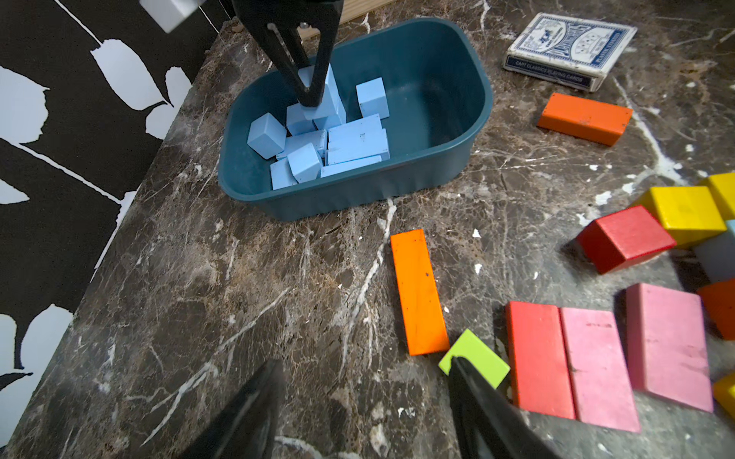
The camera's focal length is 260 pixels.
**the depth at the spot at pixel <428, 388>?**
around 183 mm

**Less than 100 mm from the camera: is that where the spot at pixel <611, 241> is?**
no

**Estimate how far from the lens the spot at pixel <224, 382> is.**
around 223 mm

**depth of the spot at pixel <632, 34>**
around 240 mm

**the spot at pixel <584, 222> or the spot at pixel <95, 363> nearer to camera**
the spot at pixel <584, 222>

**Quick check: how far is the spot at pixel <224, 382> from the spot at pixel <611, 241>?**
around 309 mm

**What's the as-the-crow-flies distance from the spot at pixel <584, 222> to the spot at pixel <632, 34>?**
around 185 mm

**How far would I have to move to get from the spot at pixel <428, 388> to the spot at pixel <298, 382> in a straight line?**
around 102 mm

